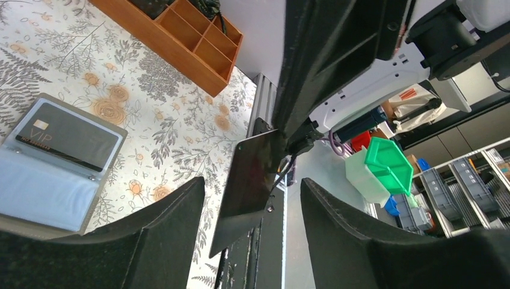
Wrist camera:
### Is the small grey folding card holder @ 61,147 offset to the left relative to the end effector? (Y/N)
Y

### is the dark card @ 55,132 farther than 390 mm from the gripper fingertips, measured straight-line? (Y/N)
N

